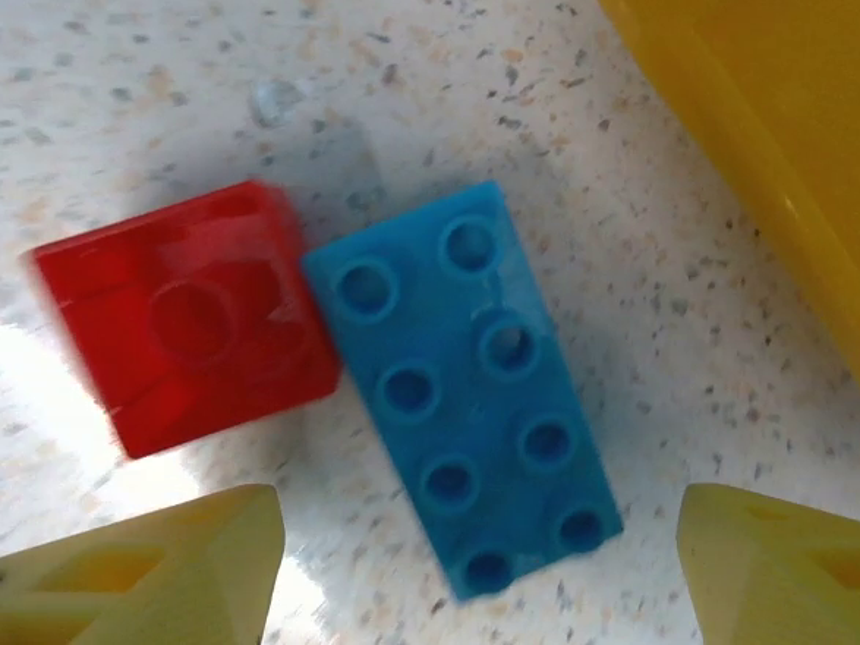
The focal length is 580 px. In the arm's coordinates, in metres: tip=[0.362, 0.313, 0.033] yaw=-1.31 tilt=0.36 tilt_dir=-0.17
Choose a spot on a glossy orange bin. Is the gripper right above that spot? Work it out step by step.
Glossy orange bin: at (791, 118)
Going straight down, the gripper lands at: (479, 512)
Offset right in the picture ~ 0.038 m
Offset up in the picture ~ 0.059 m
Picture right, in the arm's axes = (cos(yaw), sin(yaw)) = (cos(-1.31), sin(-1.31)) = (0.258, -0.966)
Picture up, in the arm's axes = (-sin(yaw), cos(yaw)) = (0.966, 0.258)
Move = offset right * picture right + offset up * picture up = 0.038 * (0.258, -0.966) + 0.059 * (0.966, 0.258) = (0.067, -0.021) m
Goal = tip + move = (0.362, 0.313) + (0.067, -0.021) = (0.429, 0.292) m
Distance to move = sqrt(0.067**2 + (-0.021)**2) = 0.070 m
Lined up (within 0.02 m)? 0.070 >= 0.02, so no
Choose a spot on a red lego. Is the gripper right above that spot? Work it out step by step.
Red lego: at (183, 315)
Going straight down, the gripper lands at: (479, 512)
Offset right in the picture ~ -0.041 m
Offset up in the picture ~ 0.035 m
Picture right, in the arm's axes = (cos(yaw), sin(yaw)) = (cos(-1.31), sin(-1.31)) = (0.258, -0.966)
Picture up, in the arm's axes = (-sin(yaw), cos(yaw)) = (0.966, 0.258)
Move = offset right * picture right + offset up * picture up = -0.041 * (0.258, -0.966) + 0.035 * (0.966, 0.258) = (0.023, 0.049) m
Goal = tip + move = (0.362, 0.313) + (0.023, 0.049) = (0.385, 0.362) m
Distance to move = sqrt(0.023**2 + 0.049**2) = 0.054 m
Lined up (within 0.02 m)? 0.054 >= 0.02, so no
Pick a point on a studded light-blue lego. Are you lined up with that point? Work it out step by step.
Studded light-blue lego: at (462, 403)
Going straight down, the gripper lands at: (479, 512)
Offset right in the picture ~ -0.003 m
Offset up in the picture ~ 0.019 m
Picture right, in the arm's axes = (cos(yaw), sin(yaw)) = (cos(-1.31), sin(-1.31)) = (0.258, -0.966)
Picture up, in the arm's axes = (-sin(yaw), cos(yaw)) = (0.966, 0.258)
Move = offset right * picture right + offset up * picture up = -0.003 * (0.258, -0.966) + 0.019 * (0.966, 0.258) = (0.018, 0.008) m
Goal = tip + move = (0.362, 0.313) + (0.018, 0.008) = (0.380, 0.321) m
Distance to move = sqrt(0.018**2 + 0.008**2) = 0.01970 m
Lined up (within 0.02 m)? 0.01970 < 0.02, so yes
